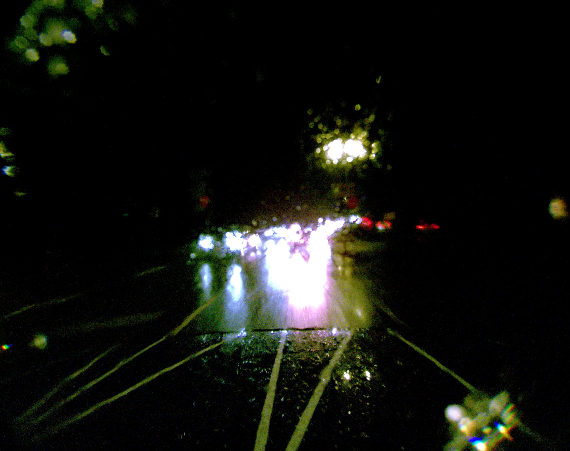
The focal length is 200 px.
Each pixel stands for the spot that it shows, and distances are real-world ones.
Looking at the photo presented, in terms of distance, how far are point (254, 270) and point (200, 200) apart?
8.88 meters

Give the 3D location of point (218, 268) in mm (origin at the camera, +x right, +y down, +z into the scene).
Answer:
(-3018, 1821, 9000)

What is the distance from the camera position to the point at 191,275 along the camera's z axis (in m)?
6.92

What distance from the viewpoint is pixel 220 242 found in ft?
30.2

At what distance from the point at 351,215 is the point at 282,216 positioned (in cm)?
3590

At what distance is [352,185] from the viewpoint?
13.0 m

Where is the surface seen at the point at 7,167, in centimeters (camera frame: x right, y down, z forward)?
(-2977, -642, 2139)

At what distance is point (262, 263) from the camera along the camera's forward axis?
8.55 meters

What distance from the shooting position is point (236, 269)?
301 inches

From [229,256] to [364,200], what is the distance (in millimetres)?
8874

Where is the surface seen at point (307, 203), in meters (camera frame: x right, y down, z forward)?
(1.46, -1.66, 13.49)

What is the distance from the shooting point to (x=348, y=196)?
13.1 metres

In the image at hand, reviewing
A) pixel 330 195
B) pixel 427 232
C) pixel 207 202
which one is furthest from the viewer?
pixel 427 232

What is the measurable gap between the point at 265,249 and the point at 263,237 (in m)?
11.3

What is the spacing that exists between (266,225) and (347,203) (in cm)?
3520

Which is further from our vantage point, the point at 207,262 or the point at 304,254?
the point at 304,254

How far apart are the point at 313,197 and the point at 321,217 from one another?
1.44 metres

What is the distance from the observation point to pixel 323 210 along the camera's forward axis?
528 inches

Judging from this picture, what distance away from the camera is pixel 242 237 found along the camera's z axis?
10.4 m

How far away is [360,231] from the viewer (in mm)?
9565

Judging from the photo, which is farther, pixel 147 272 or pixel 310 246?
pixel 310 246

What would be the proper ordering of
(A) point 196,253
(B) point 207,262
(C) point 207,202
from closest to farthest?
(B) point 207,262 → (A) point 196,253 → (C) point 207,202
